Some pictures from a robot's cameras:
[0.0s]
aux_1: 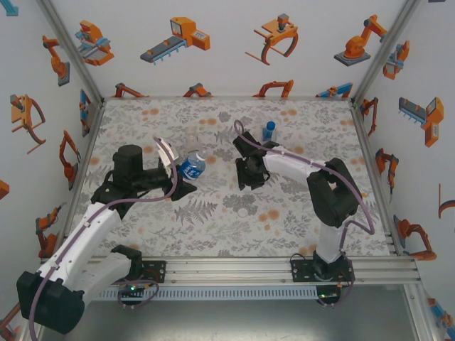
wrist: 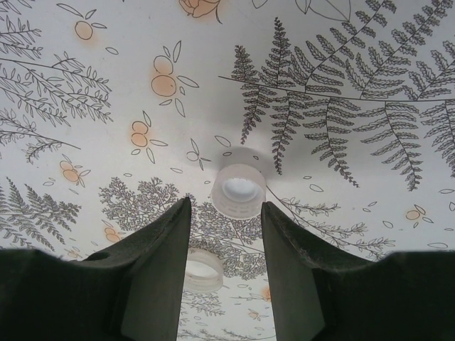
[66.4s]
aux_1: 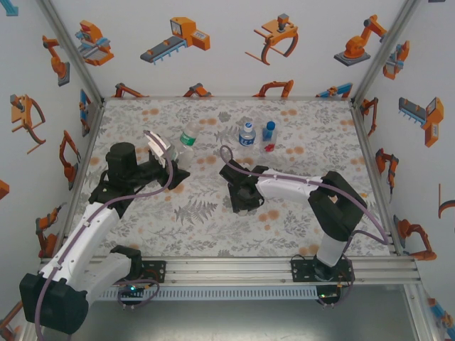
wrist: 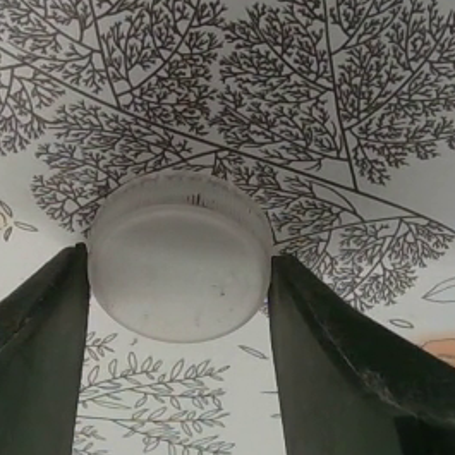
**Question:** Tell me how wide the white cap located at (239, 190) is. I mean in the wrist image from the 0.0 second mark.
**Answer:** Close to 3 cm.

